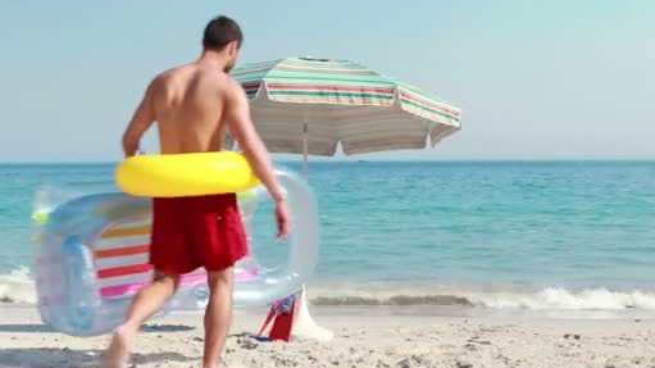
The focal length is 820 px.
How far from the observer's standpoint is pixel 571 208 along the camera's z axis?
19.9 m

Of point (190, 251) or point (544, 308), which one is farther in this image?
point (544, 308)

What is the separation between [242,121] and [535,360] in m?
2.07

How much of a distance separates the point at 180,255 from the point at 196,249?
7cm

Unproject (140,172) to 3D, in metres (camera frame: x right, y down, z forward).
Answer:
(-0.73, -0.04, 3.17)

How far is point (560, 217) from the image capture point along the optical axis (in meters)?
17.8

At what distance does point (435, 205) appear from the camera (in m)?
21.0

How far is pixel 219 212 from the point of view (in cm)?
321

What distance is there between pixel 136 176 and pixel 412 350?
6.83ft

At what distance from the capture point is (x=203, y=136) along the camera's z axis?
3.22m

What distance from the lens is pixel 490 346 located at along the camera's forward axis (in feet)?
15.7

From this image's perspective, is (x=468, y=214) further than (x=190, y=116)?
Yes

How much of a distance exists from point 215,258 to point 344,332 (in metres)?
2.65

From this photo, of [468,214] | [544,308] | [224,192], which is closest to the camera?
[224,192]

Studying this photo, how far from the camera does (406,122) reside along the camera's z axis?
5.59m

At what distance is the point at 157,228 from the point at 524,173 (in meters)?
50.3

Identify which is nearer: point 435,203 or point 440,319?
point 440,319

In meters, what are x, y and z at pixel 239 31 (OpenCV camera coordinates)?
(-0.36, -0.62, 3.36)

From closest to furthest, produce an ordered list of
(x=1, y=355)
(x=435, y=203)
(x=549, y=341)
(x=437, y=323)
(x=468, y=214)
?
(x=1, y=355), (x=549, y=341), (x=437, y=323), (x=468, y=214), (x=435, y=203)

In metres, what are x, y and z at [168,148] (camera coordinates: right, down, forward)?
(-0.64, -0.14, 3.27)

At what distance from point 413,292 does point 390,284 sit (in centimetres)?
63

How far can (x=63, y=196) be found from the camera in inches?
147

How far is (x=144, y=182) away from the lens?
3.17m
